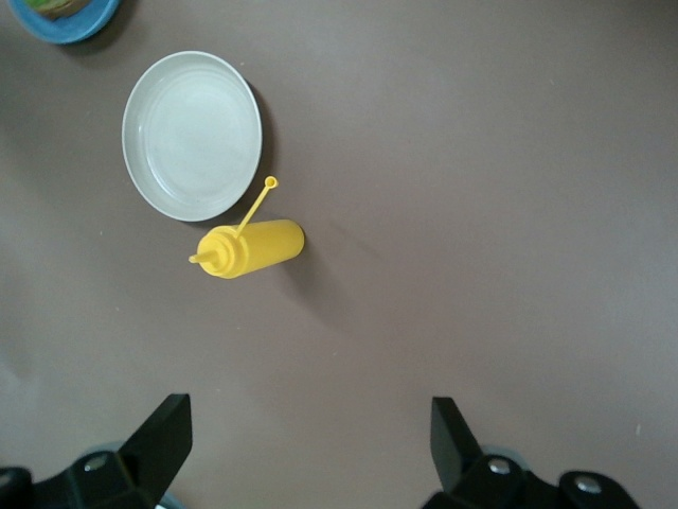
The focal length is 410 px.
The spot at pixel [289, 275] lies at roughly 0.494m from the camera.
Ranking the spot at pixel [549, 299] and the spot at pixel [147, 385] by depth, the farther comes out as the spot at pixel [147, 385].
When the spot at pixel [77, 429] and the spot at pixel [274, 27] are compared by distance to the camera, the closer is the spot at pixel [274, 27].
Judging by eye, the spot at pixel [458, 162] is 0.422m from the camera.
